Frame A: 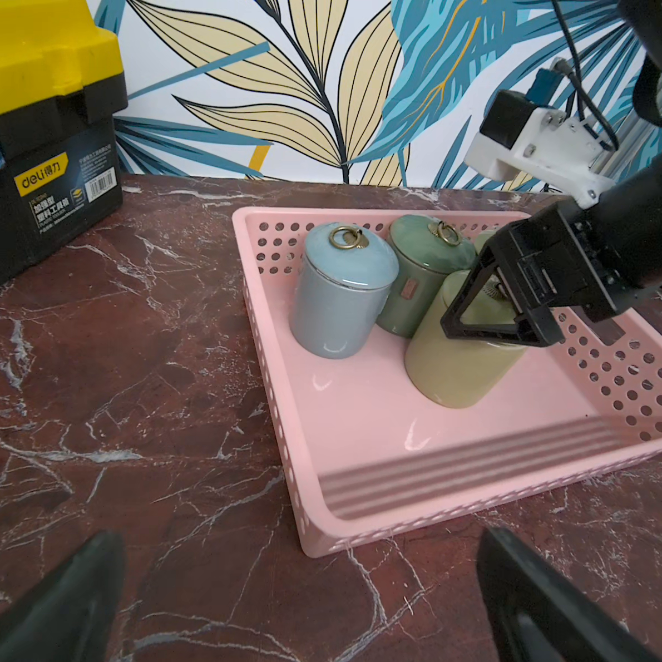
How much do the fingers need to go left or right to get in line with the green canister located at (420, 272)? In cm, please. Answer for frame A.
10.5 to the right
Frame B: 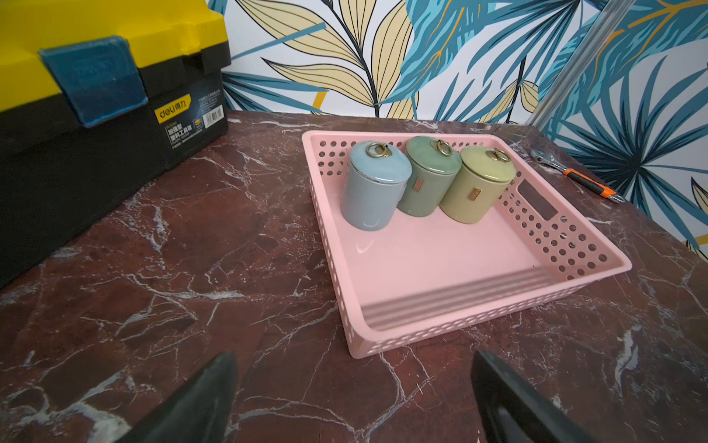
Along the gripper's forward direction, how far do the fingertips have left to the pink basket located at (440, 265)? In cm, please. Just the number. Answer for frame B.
20.8
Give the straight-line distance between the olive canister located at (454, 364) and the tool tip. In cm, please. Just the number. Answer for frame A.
24.3
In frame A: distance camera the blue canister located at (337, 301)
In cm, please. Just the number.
29.3
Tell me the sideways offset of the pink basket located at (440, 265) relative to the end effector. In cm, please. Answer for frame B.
11.7 to the right
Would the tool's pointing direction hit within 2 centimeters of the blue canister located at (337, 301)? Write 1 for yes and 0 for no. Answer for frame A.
0
